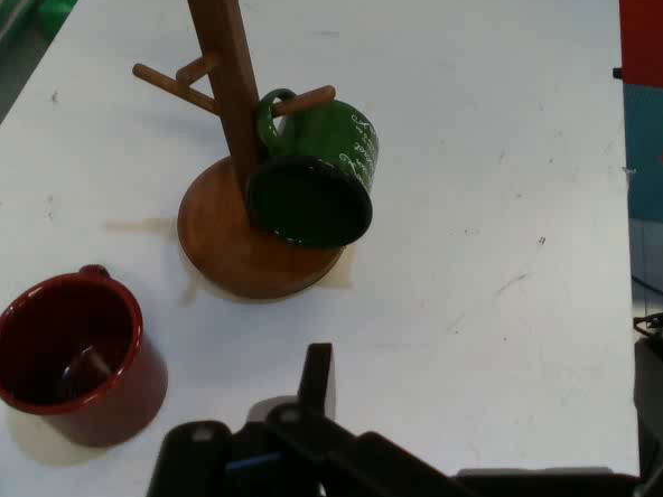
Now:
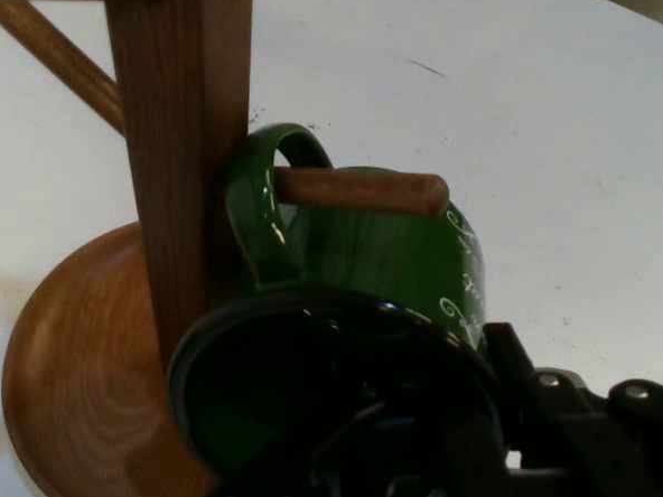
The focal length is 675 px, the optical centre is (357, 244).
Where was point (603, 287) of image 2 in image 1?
[458, 117]
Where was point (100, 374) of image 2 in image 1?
[224, 238]
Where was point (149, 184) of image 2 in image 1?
[230, 125]
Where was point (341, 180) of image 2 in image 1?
[297, 99]
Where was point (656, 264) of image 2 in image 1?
[485, 95]
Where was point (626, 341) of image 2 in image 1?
[476, 139]
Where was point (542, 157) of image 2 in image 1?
[408, 59]
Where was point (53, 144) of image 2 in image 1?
[144, 149]
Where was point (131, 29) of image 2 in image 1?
[217, 72]
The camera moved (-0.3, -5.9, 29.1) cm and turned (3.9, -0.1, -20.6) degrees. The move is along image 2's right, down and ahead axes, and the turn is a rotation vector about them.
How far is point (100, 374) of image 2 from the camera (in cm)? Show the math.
Same point in image 1: (224, 238)
Lens distortion: small
With the camera's turn undone = (224, 238) rotated by (-3.9, 0.1, 20.6) degrees = (228, 237)
Parallax in y = 237 - 374 = -137 px
Pixels from centre = 237 - 244 = -7 px
Depth = (focal length * move down - pixels from centre * move ahead) / parallax = (675 * (-5.9) - (-7) * 29.1) / (-137) = (-3982.5 - (-203.7)) / (-137) = -3778.8 / (-137) = 27.6 cm
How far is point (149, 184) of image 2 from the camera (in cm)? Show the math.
Same point in image 1: (230, 125)
Lens distortion: small
With the camera's turn undone = (230, 125) rotated by (-3.9, 0.1, 20.6) degrees = (274, 135)
Parallax in x = 274 - 149 = 125 px
Pixels from centre = 274 - 357 = -83 px
Depth = (focal length * move right - pixels from centre * move ahead) / parallax = (675 * (-0.3) - (-83) * 29.1) / 125 = (-202.5 - (-2415.3)) / 125 = 2212.8 / 125 = 17.7 cm
